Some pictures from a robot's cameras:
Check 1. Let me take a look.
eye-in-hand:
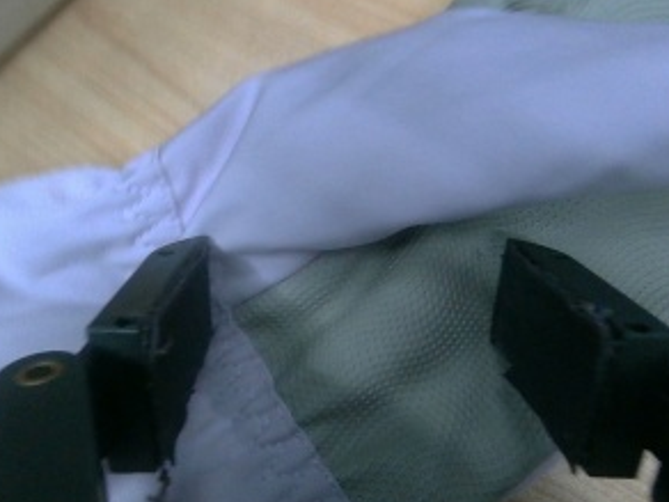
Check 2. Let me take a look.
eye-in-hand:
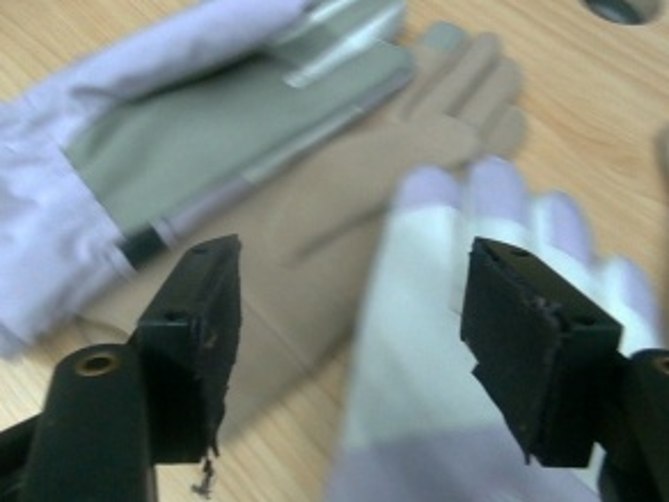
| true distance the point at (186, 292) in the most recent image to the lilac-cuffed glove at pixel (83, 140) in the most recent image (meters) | 0.153 |
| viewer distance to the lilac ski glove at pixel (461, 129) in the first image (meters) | 0.084 |
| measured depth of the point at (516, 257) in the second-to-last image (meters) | 0.088 |
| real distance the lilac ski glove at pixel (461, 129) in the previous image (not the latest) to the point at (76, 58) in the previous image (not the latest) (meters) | 0.118 |
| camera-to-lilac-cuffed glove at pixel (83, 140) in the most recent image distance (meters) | 0.199 |
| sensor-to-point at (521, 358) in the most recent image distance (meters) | 0.082 |
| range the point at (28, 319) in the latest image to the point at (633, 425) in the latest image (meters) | 0.178 |
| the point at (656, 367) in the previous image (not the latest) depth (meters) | 0.065 |
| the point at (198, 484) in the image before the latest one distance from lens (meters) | 0.092 |
